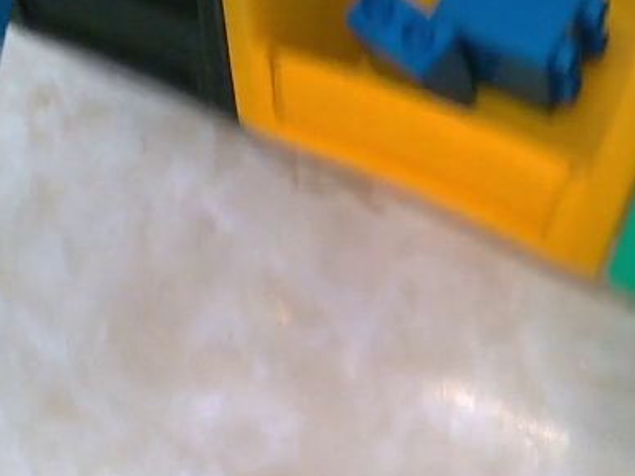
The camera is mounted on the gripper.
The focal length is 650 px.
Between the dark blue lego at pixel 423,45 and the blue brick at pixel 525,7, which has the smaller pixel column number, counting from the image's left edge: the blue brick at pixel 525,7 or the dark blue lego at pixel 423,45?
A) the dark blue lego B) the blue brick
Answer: A
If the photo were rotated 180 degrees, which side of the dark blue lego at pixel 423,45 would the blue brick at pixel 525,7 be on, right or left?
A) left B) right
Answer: A
